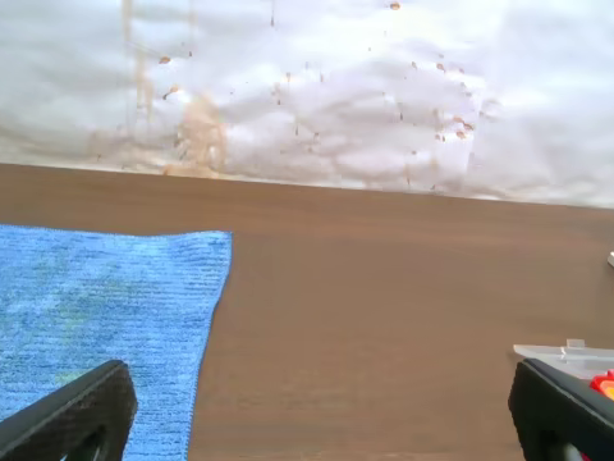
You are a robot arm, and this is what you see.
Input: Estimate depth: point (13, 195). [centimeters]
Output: 51.1
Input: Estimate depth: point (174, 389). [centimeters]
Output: 28.6
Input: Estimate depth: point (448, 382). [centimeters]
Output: 31.6
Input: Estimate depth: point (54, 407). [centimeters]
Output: 7.5
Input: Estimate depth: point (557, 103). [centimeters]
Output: 57.7
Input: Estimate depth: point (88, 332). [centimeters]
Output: 32.5
